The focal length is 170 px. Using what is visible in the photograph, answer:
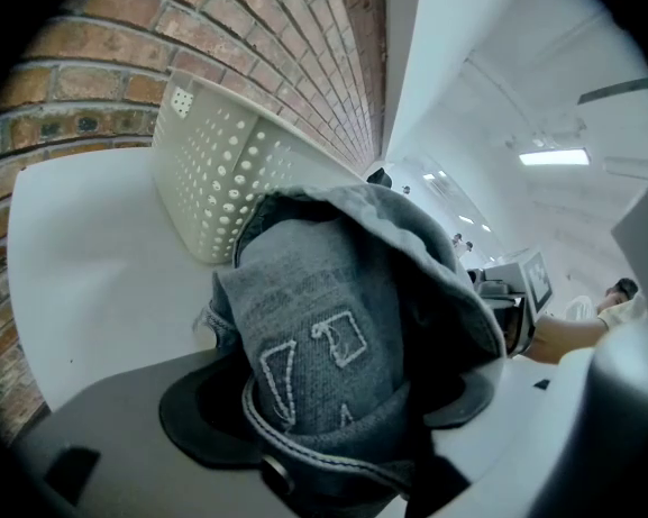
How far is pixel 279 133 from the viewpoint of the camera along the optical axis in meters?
0.086

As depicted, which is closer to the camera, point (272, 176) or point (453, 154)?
point (272, 176)

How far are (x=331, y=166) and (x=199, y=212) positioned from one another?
126 millimetres

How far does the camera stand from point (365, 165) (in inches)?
91.09

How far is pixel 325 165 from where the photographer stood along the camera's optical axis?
148mm

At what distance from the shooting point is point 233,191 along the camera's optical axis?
0.343 ft

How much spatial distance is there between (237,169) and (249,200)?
0.092 ft

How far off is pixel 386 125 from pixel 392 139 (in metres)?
0.433

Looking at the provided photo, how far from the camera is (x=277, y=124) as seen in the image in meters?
0.080

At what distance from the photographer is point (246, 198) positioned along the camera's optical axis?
115mm

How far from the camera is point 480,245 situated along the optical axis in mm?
3365

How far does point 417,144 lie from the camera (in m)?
2.486

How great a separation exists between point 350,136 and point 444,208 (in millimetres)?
3718

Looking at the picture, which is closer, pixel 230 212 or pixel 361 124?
pixel 230 212

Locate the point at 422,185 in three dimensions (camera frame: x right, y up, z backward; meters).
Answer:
(2.334, 1.765, -3.485)

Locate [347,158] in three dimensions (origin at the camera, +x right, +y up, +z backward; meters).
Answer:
(0.204, 0.903, -1.389)

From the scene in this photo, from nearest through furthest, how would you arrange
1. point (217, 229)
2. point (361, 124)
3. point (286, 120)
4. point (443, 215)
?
point (217, 229) → point (286, 120) → point (361, 124) → point (443, 215)

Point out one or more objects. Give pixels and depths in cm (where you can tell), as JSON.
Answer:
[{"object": "basket", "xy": [219, 171], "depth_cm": 9.4}, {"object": "dark denim", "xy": [327, 342]}]
